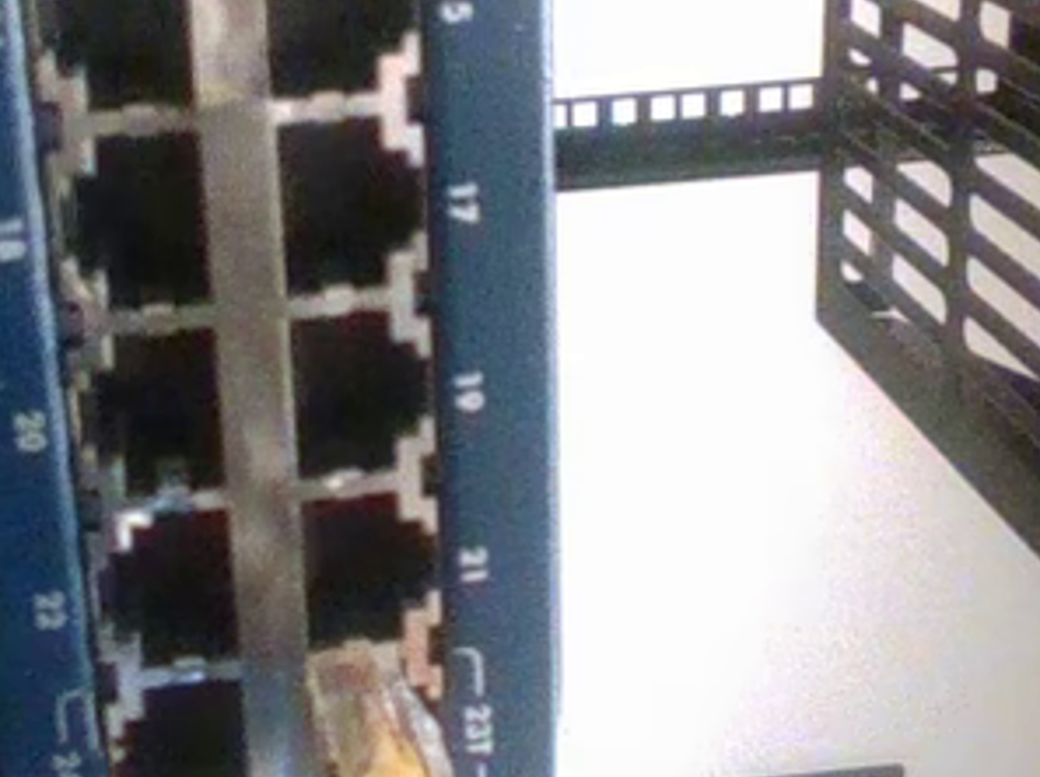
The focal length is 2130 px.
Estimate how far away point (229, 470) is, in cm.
15.5
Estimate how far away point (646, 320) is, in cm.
321.5
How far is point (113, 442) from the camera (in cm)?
15.5
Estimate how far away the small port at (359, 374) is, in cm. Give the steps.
Physical size ≈ 1.1 cm
Endpoints: (356, 317), (364, 467)
Size in the image = √((364 - 356)² + (467 - 317)²) = 150 px
Distance = focal length × physical size / size in the image = 2130 × 1.1 / 150 = 15.6 cm
